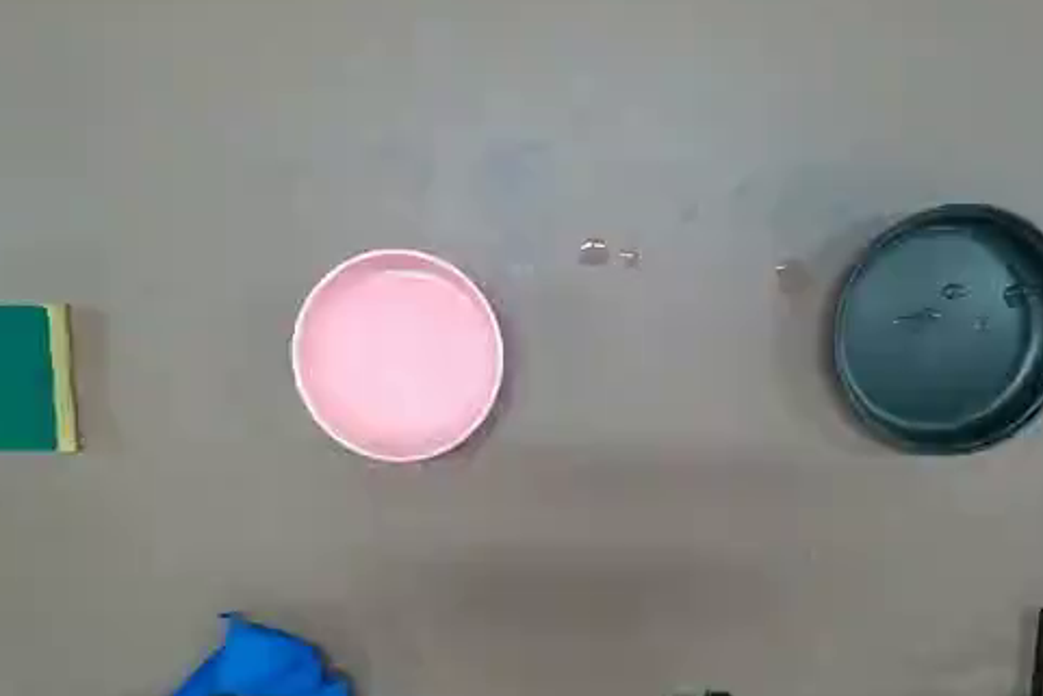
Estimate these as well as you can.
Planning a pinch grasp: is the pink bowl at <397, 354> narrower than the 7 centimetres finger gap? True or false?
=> false
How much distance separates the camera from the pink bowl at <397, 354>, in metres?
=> 0.568 metres
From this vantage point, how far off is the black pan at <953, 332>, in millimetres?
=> 573 millimetres
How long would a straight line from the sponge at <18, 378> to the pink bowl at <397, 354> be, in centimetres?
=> 26.4 centimetres
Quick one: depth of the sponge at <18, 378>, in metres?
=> 0.574 metres
